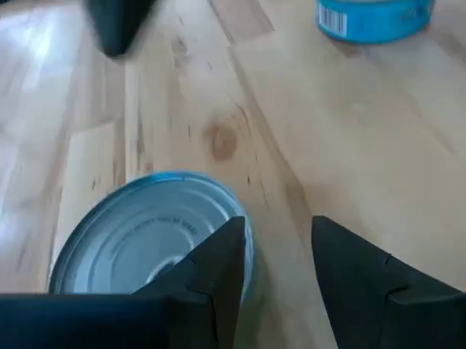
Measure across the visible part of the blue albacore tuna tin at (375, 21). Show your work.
True size ≈ 7.6 cm
Opposite edges: (316, 21), (429, 21)
Size in the image = 429 - 316 = 113 px
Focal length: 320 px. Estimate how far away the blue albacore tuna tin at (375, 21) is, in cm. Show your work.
Depth = focal length * true size / size in the image = 320 * 7.6 / 113 = 21.5 cm
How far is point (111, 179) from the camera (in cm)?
19.7
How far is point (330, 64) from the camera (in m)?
0.216
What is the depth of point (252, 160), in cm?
18.2
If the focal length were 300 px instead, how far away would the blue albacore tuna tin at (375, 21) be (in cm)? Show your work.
Depth = focal length * true size / size in the image = 300 * 7.6 / 113 = 20.2 cm
